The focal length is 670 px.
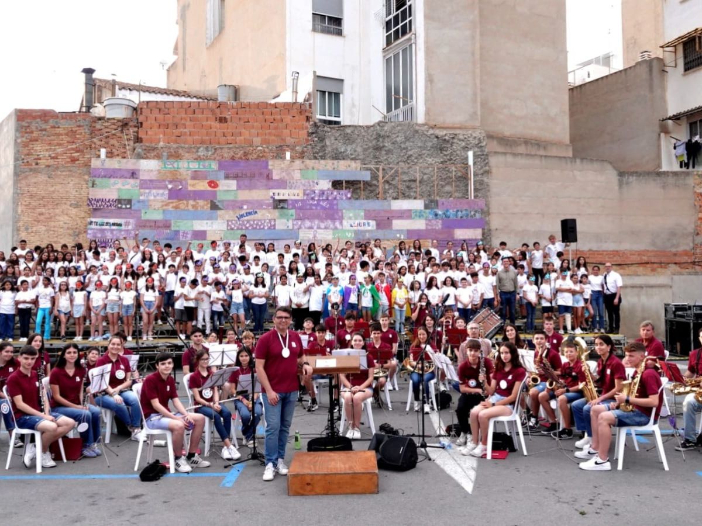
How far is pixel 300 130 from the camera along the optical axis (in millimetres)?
22750

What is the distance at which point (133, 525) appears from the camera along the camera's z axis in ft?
19.5

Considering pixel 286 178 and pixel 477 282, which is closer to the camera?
pixel 477 282

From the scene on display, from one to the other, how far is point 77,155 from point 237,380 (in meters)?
15.5

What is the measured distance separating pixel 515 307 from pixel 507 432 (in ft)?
29.1

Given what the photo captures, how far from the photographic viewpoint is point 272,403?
7301 mm

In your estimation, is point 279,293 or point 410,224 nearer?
point 279,293

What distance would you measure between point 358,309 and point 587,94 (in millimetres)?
19883

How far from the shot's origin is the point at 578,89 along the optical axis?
3050 centimetres

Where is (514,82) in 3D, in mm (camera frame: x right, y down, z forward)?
(6109, -6765, 25188)

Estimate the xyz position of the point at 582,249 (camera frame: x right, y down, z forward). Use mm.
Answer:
(7878, -468, 22953)

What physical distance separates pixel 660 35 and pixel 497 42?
944 centimetres

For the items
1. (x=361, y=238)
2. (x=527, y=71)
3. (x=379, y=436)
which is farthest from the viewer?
(x=527, y=71)

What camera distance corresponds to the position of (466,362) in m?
8.95

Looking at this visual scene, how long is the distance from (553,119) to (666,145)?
5.64m

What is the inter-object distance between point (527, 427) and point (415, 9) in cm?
1898

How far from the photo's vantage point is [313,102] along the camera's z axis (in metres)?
24.0

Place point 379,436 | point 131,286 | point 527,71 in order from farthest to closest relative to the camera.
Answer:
point 527,71
point 131,286
point 379,436

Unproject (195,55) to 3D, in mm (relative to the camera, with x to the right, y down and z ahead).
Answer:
(-7841, -10469, 34031)

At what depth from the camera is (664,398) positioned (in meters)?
7.83

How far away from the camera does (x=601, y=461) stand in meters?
7.52

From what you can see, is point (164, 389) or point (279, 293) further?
point (279, 293)

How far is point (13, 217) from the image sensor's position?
21.4m
